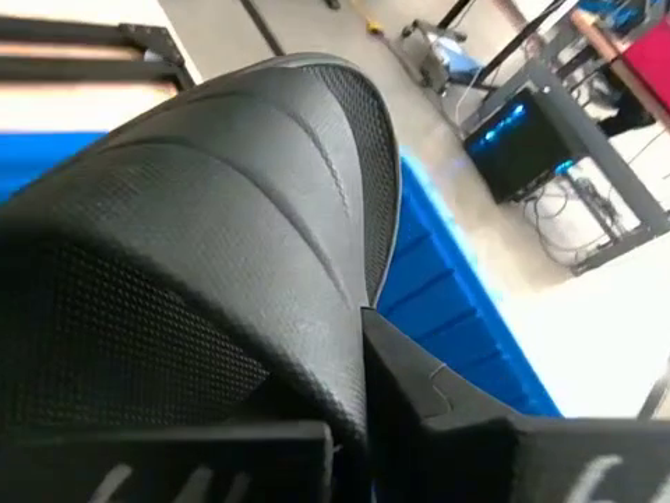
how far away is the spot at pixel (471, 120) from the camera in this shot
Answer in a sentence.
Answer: The distance between the lens and the spot at pixel (471, 120) is 3.0 meters.
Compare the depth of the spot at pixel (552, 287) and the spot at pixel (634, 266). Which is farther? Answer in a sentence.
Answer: Given the spot at pixel (552, 287) and the spot at pixel (634, 266), the farther one from the lens is the spot at pixel (634, 266).
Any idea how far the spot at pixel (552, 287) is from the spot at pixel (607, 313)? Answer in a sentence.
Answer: The distance from the spot at pixel (552, 287) to the spot at pixel (607, 313) is 0.5 meters.
